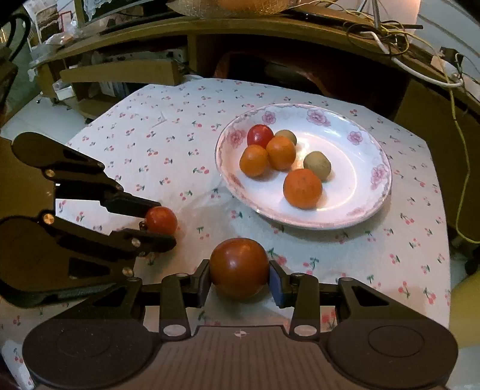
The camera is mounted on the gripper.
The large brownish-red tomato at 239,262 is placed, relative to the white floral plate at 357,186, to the left in this shot.
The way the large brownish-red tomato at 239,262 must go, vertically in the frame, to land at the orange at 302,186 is up.
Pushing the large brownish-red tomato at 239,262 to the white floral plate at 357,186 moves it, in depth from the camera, farther
